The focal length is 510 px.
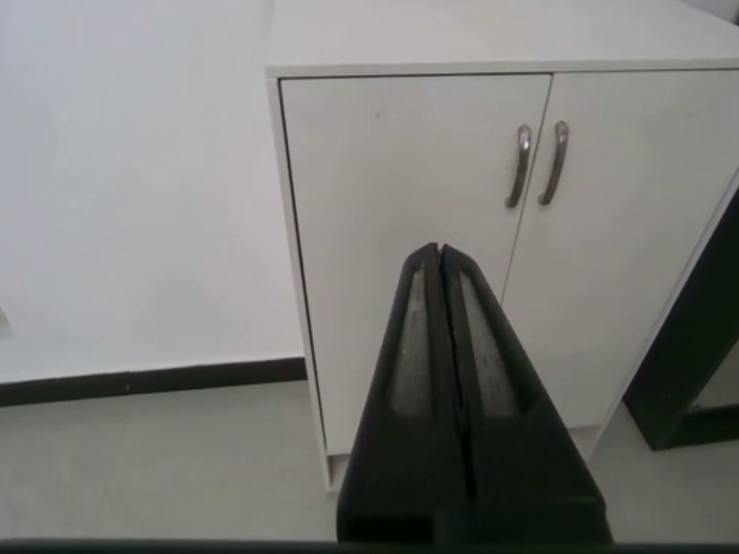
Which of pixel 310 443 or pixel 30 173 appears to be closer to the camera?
pixel 30 173

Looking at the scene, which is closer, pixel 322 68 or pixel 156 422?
pixel 322 68

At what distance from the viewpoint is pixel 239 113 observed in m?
0.719

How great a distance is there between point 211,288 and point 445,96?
0.622 metres

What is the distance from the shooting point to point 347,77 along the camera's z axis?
0.416 meters

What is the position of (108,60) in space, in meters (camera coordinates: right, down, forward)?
(-0.334, -0.277, 0.664)

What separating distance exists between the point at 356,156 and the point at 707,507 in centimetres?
96.8

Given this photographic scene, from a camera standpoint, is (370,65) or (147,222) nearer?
(370,65)

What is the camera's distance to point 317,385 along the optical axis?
67.4 cm

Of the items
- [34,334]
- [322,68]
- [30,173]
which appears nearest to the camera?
[322,68]

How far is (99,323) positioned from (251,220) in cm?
37.1

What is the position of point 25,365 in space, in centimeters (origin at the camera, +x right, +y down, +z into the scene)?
(-66.3, 17.1, 100.1)

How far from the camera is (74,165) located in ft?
2.460

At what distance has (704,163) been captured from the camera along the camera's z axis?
52.5cm

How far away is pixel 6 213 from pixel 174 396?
0.470m

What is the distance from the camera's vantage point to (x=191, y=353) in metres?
1.025

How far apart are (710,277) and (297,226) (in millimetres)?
681

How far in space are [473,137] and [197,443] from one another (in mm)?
827

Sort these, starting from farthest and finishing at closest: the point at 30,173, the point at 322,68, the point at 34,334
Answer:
1. the point at 34,334
2. the point at 30,173
3. the point at 322,68

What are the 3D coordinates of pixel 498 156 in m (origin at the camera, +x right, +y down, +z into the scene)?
(0.125, -0.118, 0.485)

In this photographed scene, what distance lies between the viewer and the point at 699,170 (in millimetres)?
529

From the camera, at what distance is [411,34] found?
0.467 meters

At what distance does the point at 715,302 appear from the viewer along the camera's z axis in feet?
2.519
